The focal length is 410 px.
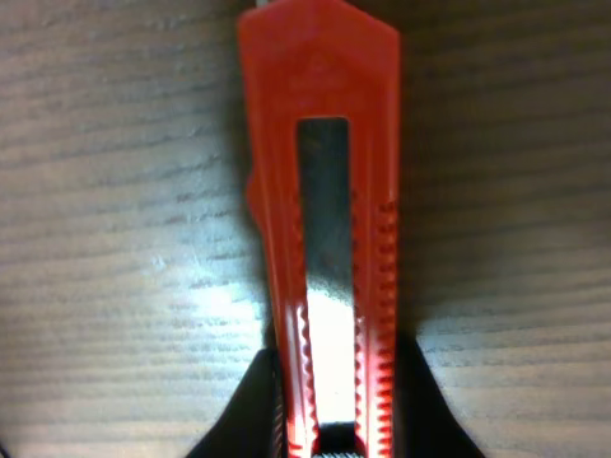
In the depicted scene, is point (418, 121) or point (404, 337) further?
point (404, 337)

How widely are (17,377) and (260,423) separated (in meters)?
0.086

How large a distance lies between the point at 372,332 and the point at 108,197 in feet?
0.195

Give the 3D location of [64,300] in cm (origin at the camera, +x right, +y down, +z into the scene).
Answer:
(-5.7, 1.7, 10.1)

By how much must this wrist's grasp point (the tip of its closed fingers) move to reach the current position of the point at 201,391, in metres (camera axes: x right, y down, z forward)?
(-0.033, 0.008, 0.015)

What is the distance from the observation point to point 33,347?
0.109 meters

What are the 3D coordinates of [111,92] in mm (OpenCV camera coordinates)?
(-35, -25, 76)

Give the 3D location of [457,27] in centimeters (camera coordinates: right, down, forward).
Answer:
(2.4, -3.2, 6.4)

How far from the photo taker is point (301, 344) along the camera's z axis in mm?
82

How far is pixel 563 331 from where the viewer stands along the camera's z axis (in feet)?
0.291

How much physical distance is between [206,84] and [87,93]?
2.2cm

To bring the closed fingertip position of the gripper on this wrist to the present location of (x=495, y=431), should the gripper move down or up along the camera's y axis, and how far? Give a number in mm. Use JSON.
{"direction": "down", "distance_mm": 19}

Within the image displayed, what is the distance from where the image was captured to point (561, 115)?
68mm

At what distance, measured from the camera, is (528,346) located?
0.092 meters

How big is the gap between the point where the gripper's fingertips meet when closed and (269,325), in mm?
18

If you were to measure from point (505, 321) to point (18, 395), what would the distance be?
13.0 cm

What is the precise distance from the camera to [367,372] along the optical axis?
3.24 inches

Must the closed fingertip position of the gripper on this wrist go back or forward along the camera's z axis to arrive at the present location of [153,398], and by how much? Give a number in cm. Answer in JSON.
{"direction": "forward", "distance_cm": 1.8}

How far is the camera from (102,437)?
12.3cm

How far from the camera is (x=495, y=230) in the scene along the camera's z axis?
0.080 meters

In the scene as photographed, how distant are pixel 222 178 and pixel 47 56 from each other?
0.119 ft

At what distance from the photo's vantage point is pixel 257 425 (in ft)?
0.213

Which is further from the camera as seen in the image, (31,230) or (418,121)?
(31,230)
